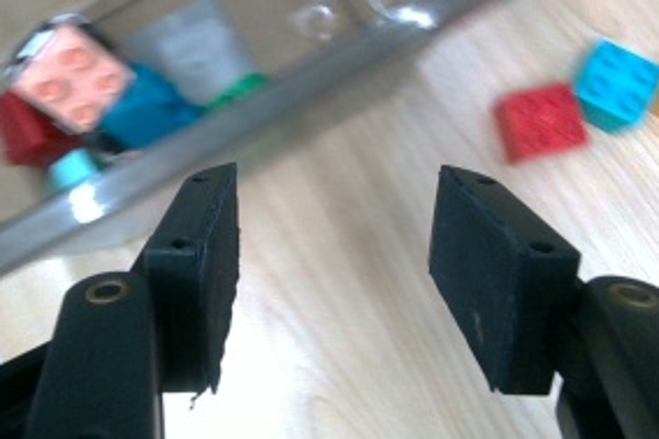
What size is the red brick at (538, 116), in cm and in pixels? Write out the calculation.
Actual size ≈ 3.2 cm
Edge pixels: (531, 86), (547, 154)
Size in pixels = √((547 − 531)² + (154 − 86)²) = 70 px
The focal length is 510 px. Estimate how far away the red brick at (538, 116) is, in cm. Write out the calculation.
Depth = focal length × actual size ÷ size in pixels = 510 × 3.2 ÷ 70 = 23.3 cm
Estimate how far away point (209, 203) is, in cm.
8.6
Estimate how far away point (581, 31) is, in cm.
25.6
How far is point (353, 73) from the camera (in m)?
0.128
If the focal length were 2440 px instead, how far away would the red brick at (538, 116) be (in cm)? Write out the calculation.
Depth = focal length × actual size ÷ size in pixels = 2440 × 3.2 ÷ 70 = 111.5 cm
